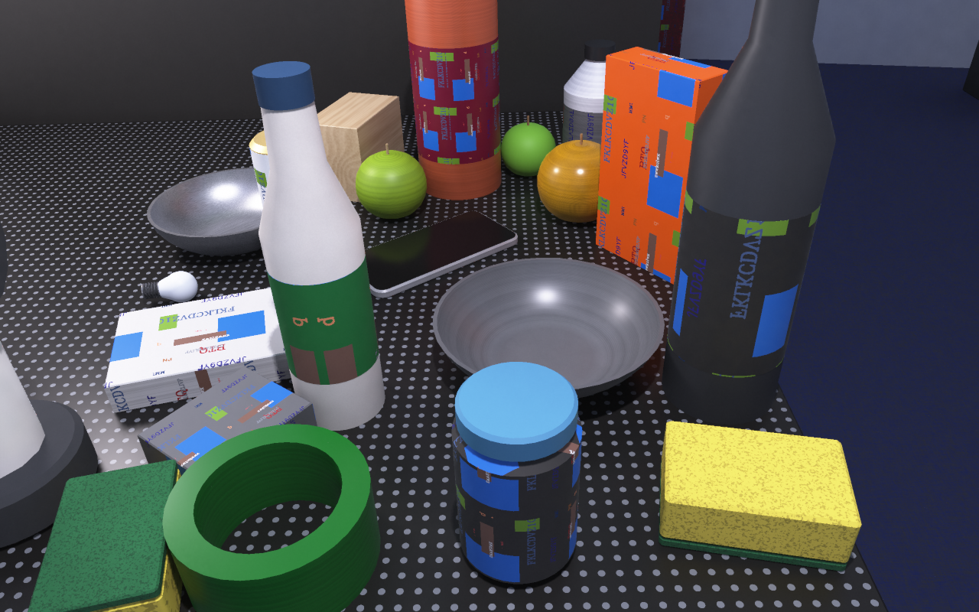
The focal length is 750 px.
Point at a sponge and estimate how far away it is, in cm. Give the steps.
Location: (756, 496)
Edge pixels: (660, 481), (857, 508)
Apparent size = sqrt((857 - 660)**2 + (508 - 481)**2) = 199 px
Actual size ~ 9.9 cm
Distance = focal length * actual size / apparent size = 750 * 9.9 / 199 = 37.3 cm
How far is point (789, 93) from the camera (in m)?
0.385
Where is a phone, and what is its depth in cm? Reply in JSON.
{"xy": [434, 252], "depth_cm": 67.9}
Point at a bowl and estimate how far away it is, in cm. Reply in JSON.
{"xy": [211, 213], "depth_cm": 75.4}
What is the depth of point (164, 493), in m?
0.410
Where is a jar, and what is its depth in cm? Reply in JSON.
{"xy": [517, 470], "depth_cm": 34.8}
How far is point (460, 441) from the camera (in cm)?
36.4
